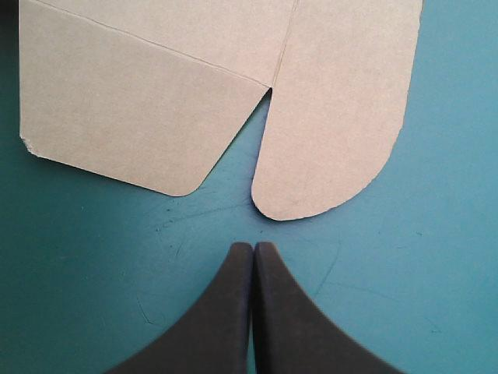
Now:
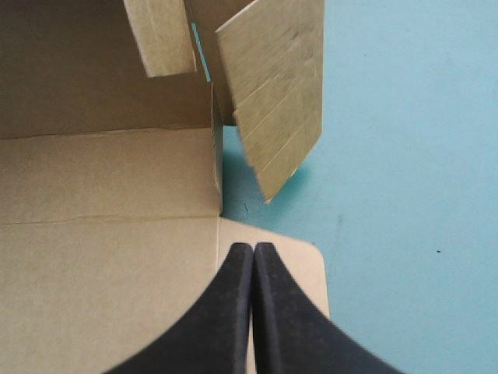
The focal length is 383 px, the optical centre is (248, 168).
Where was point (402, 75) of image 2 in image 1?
out of view
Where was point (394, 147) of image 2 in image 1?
out of view
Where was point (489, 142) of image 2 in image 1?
out of view
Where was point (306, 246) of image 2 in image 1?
out of view
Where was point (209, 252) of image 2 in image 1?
out of view
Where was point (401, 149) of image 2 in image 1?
out of view
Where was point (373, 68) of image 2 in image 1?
out of view
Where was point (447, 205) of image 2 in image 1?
out of view
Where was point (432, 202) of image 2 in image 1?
out of view
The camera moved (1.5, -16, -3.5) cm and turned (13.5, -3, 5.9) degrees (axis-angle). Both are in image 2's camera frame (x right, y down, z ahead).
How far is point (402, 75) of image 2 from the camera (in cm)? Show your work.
Match in image 1: out of view, so can't triangulate
Depth by eye ≈ 46.9 cm
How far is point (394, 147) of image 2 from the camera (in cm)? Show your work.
Match in image 1: out of view, so can't triangulate
Depth by eye ≈ 42.4 cm
